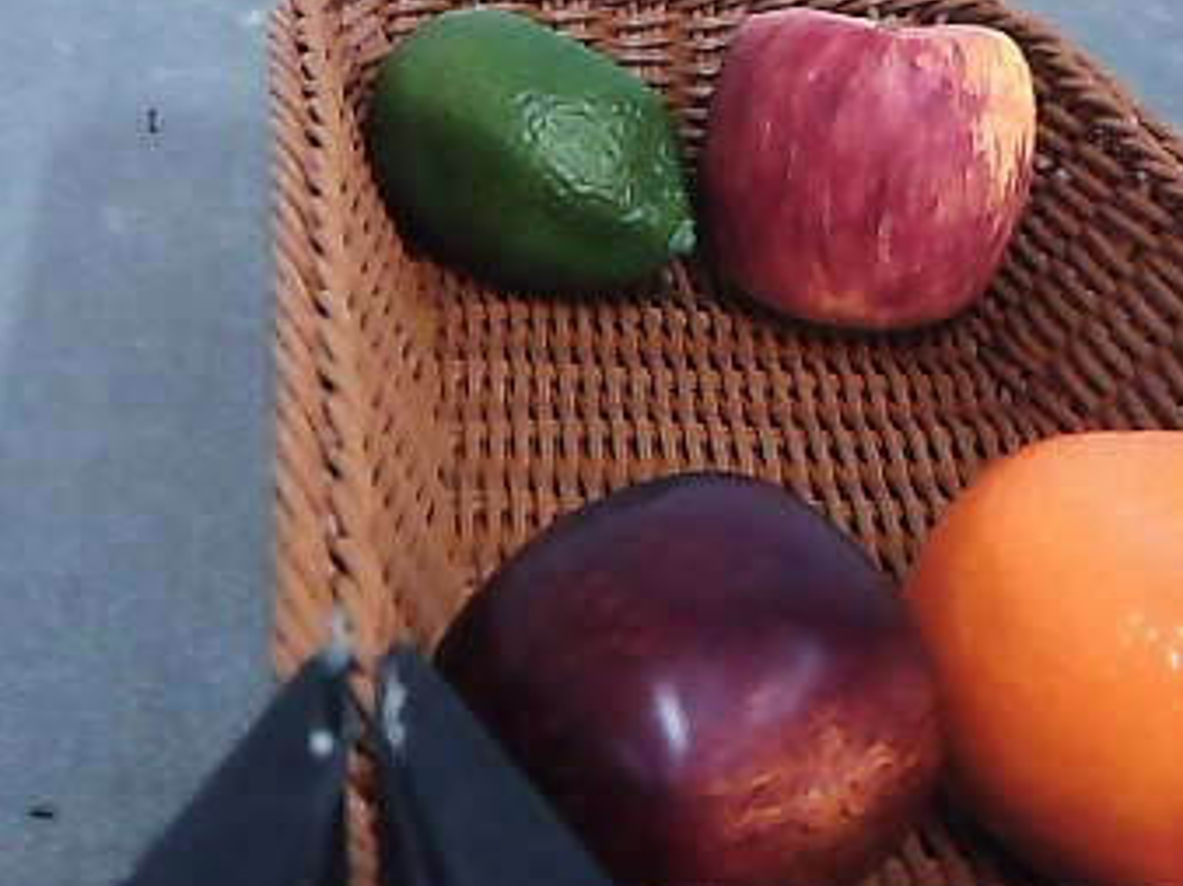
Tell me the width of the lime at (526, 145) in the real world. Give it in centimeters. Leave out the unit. 5.7
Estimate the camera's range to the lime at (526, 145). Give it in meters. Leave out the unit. 0.348
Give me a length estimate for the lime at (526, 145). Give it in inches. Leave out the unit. 3.3
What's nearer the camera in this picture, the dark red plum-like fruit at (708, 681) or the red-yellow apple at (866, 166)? dark red plum-like fruit
